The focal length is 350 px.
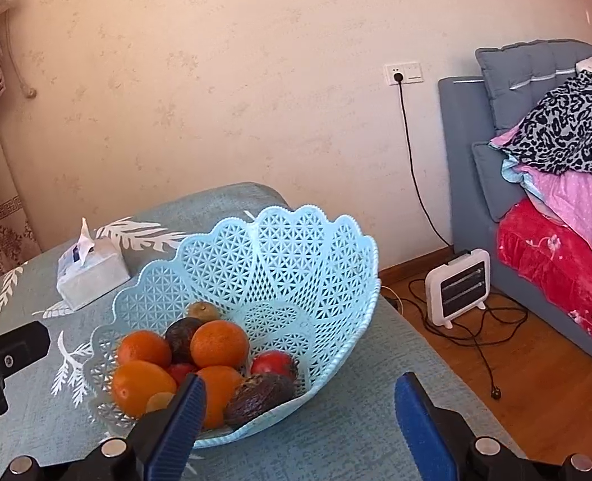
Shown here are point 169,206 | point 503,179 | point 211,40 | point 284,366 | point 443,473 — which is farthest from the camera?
point 503,179

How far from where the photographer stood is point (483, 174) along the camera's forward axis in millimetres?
1221

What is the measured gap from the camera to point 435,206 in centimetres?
149.1

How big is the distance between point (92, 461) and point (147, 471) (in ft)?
0.05

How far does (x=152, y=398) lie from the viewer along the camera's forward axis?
15.9cm

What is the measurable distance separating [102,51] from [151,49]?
176 mm

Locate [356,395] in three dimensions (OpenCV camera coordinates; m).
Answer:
(0.035, 0.088, 0.182)

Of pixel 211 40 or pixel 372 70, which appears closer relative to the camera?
pixel 211 40

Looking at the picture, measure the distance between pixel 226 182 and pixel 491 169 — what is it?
1008 mm

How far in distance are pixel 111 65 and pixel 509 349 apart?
1.71 m

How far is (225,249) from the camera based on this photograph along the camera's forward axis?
307mm

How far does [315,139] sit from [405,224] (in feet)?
1.82

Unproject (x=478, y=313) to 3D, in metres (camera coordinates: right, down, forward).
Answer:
(0.737, 0.272, 1.235)

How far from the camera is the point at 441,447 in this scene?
68 millimetres

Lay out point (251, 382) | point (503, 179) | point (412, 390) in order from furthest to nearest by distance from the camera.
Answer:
point (503, 179)
point (251, 382)
point (412, 390)

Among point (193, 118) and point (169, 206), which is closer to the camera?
point (169, 206)

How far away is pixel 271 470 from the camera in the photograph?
0.15m

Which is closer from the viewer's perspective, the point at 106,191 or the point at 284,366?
the point at 284,366

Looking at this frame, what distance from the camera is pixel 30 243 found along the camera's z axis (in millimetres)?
984

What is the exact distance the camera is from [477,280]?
122.7 centimetres

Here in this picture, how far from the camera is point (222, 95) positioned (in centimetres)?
111.3

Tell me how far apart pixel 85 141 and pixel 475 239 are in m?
1.60

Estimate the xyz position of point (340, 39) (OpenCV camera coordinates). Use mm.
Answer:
(165, -774, 1150)
